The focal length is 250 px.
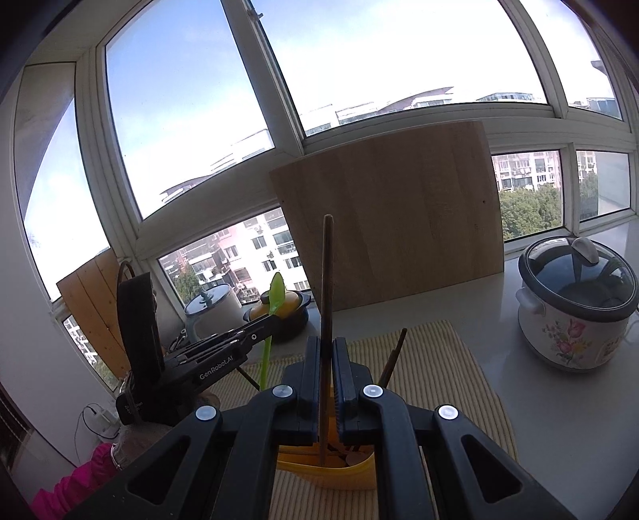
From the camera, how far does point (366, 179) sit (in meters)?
0.533

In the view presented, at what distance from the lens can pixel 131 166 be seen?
629 millimetres

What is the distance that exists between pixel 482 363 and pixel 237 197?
0.693m

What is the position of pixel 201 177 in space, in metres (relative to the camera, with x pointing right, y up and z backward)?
(-0.362, 0.301, -0.638)

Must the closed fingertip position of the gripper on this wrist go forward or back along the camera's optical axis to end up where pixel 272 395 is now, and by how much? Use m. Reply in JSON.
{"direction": "back", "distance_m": 0.055}

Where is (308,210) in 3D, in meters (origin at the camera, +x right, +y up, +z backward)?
(-0.033, 0.162, -0.584)

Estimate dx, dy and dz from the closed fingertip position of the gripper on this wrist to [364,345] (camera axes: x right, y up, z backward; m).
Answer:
(0.091, -0.110, -0.386)

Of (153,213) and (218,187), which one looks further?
(153,213)

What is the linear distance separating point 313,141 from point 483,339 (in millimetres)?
615

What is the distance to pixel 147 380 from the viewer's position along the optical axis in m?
0.136

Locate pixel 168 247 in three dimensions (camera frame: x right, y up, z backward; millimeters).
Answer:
(-533, 102, -734)

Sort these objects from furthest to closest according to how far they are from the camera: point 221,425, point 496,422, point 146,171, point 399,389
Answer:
point 146,171 > point 399,389 > point 496,422 > point 221,425

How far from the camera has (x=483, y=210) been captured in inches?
20.05

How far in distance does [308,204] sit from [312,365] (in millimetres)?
528

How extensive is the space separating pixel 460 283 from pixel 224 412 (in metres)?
0.663

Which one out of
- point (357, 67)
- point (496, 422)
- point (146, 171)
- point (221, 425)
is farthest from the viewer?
point (146, 171)

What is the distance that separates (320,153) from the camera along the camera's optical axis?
52.3 centimetres

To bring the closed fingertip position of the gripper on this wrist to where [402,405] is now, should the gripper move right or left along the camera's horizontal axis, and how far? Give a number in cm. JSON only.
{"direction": "right", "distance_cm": 2.6}

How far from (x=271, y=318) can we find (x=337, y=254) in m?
0.398

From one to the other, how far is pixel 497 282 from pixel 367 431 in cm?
64.5

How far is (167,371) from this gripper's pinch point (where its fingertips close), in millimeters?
124

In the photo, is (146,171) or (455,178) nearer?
(455,178)

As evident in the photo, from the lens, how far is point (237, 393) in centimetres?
49.4

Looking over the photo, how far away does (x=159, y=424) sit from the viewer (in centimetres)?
13.1

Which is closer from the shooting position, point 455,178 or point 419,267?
point 455,178

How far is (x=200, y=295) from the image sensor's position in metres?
0.722

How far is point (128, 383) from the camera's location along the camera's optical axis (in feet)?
0.418
